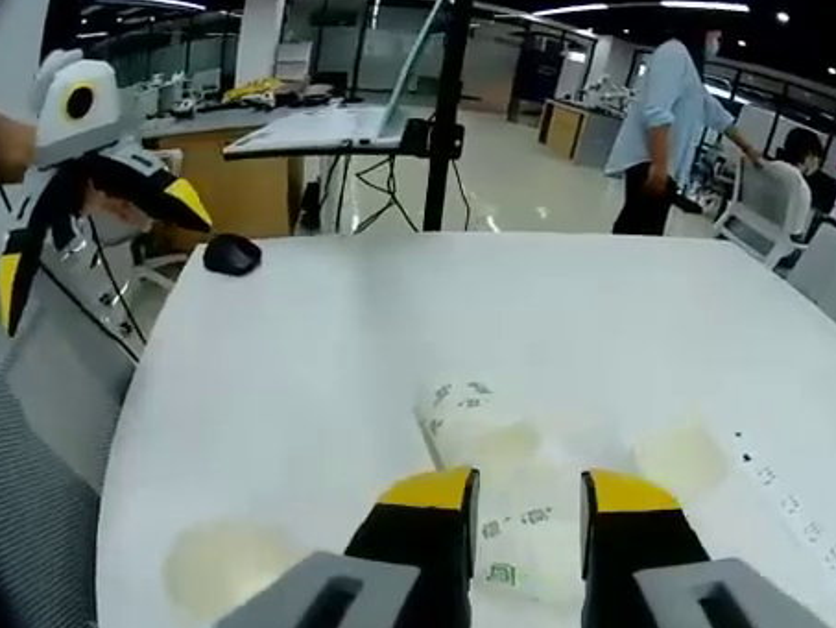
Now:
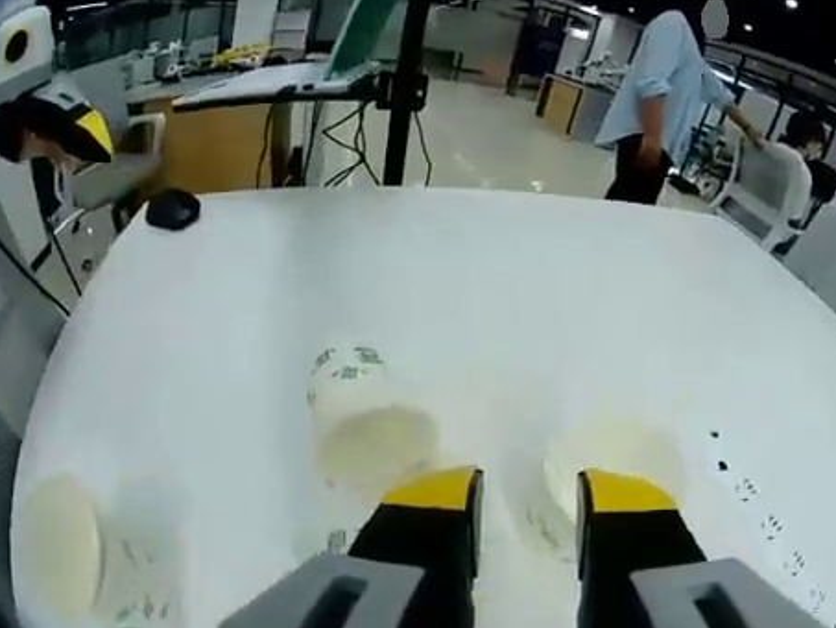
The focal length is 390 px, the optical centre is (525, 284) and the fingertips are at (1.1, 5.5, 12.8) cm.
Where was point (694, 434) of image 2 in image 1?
[723, 435]
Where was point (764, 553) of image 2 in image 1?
[786, 523]
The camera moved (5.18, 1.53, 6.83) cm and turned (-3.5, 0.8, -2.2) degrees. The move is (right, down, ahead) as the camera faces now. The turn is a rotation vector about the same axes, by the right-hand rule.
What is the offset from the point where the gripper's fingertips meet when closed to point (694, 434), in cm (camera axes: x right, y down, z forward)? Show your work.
Match in image 1: (723, 435)
Lens distortion: too large to triangulate
Depth ≈ 30.2 cm
Right of the camera ≈ 14.8 cm
Down from the camera ≈ 13.2 cm
From the fingertips = (right, down, depth) - fingertips = (14.8, 13.2, 30.2) - (1.1, 5.5, 12.8) = (13.7, 7.7, 17.4) cm
Is that point where the fingertips would close? no
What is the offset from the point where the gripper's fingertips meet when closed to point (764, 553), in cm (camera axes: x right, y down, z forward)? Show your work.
Match in image 1: (786, 523)
Lens distortion: too large to triangulate
Depth ≈ 20.7 cm
Right of the camera ≈ 18.7 cm
Down from the camera ≈ 21.0 cm
From the fingertips = (right, down, depth) - fingertips = (18.7, 21.0, 20.7) - (1.1, 5.5, 12.8) = (17.6, 15.5, 7.9) cm
Is that point where the fingertips would close? no
